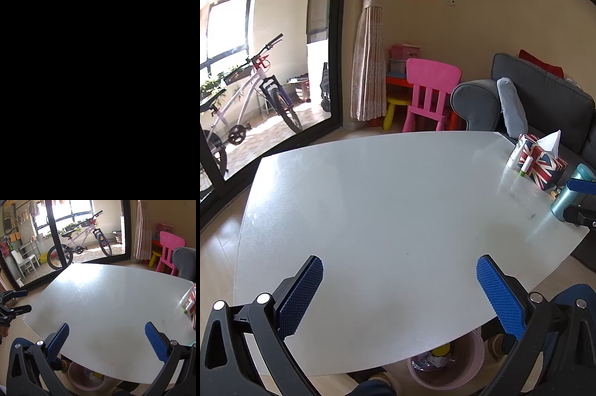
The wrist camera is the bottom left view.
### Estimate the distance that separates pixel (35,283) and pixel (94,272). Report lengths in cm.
137.2 centimetres

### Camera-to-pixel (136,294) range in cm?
35.6 centimetres

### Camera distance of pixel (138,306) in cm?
31.9 centimetres

